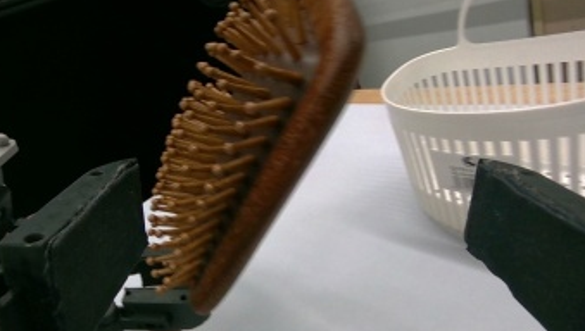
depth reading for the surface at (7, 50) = 99 cm.
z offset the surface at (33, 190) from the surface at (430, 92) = 79 cm.
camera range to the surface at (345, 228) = 32 cm.
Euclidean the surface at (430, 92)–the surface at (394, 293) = 17 cm.
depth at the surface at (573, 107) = 18 cm.
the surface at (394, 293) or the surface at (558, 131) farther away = The surface at (394, 293).
